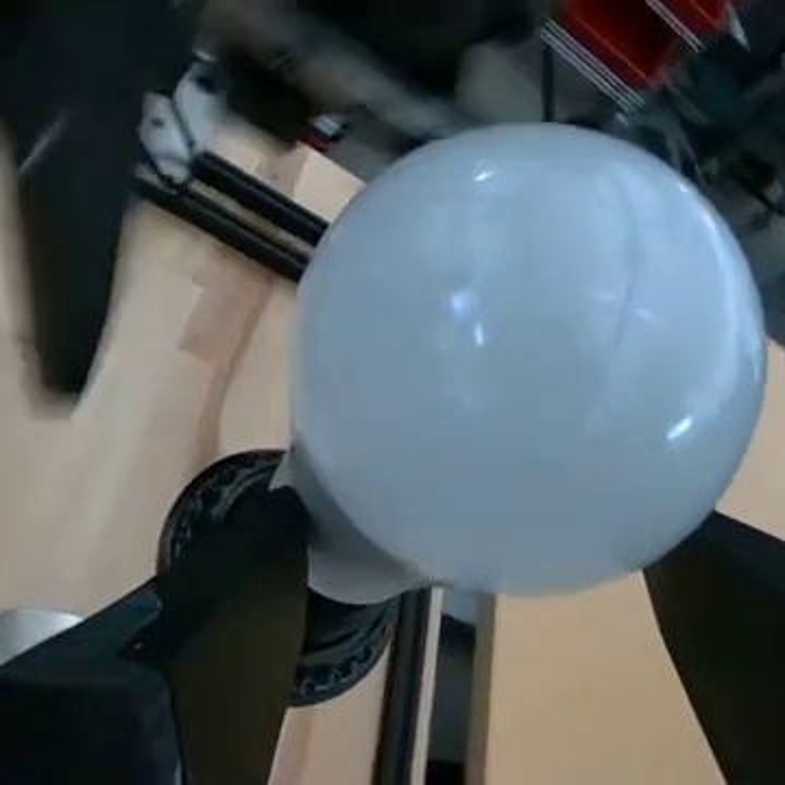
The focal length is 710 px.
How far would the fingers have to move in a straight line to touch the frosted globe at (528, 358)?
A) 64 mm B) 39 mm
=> B)
